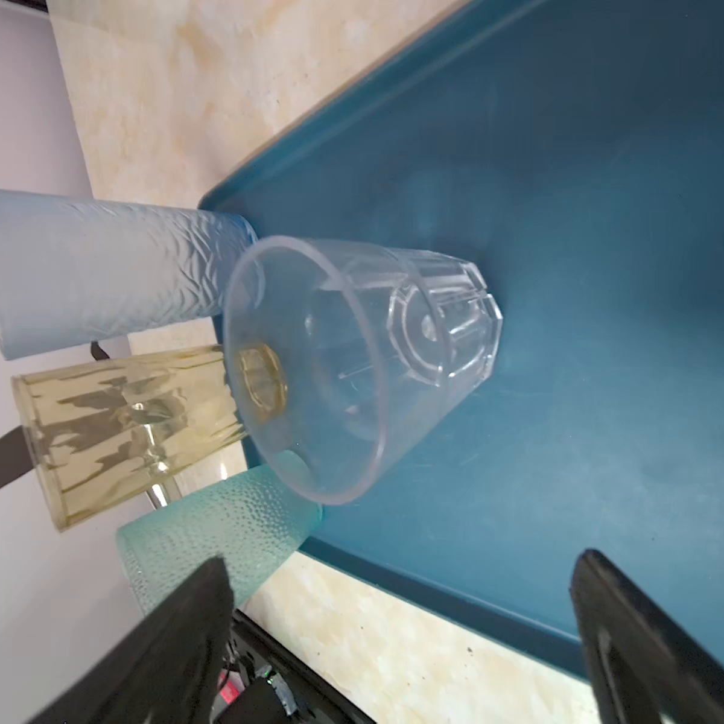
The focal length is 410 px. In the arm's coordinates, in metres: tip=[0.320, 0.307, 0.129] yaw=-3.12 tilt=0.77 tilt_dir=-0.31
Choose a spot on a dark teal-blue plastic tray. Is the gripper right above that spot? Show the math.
Dark teal-blue plastic tray: pixel (704, 179)
Going straight down, the gripper lands at: (568, 425)
Offset right in the image ≈ 0.035 m
Offset up in the image ≈ 0.087 m
Image right, in the arm's axes = (cos(yaw), sin(yaw)) = (cos(-3.12), sin(-3.12)) = (-1.000, -0.022)
Image up, in the arm's axes = (-sin(yaw), cos(yaw)) = (0.022, -1.000)
Move = offset right · image right + offset up · image up = 0.035 · (-1.000, -0.022) + 0.087 · (0.022, -1.000) = (-0.033, -0.088) m
Goal = tip + move = (0.320, 0.307) + (-0.033, -0.088) = (0.287, 0.219) m
Distance to move = √((-0.033)² + (-0.088)²) = 0.094 m
Lined up (within 0.02 m)? 0.094 ≥ 0.02, so no
